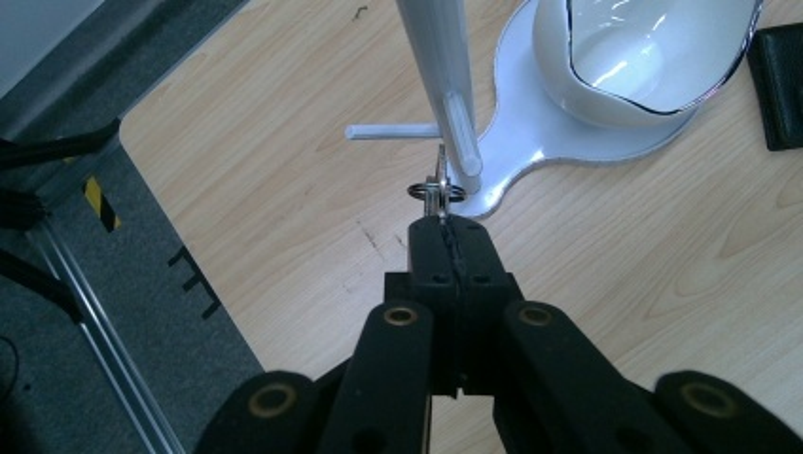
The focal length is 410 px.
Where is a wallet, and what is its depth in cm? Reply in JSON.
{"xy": [777, 50], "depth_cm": 30.3}
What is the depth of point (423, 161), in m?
0.364
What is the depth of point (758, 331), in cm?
29.5
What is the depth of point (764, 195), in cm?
30.7
